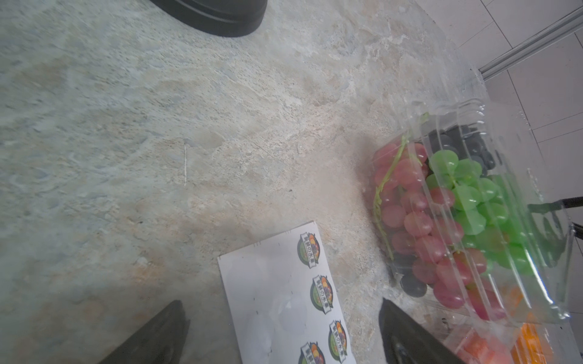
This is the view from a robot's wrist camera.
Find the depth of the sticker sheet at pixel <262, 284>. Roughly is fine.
Around 0.12 m.
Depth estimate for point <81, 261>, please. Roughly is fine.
Around 0.08 m.
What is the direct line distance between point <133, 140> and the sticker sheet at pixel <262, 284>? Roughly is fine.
Around 0.10 m.
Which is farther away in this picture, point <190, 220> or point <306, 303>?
Point <306, 303>.
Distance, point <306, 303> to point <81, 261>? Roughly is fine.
Around 0.12 m.
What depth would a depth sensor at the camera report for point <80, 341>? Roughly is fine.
Around 0.08 m.
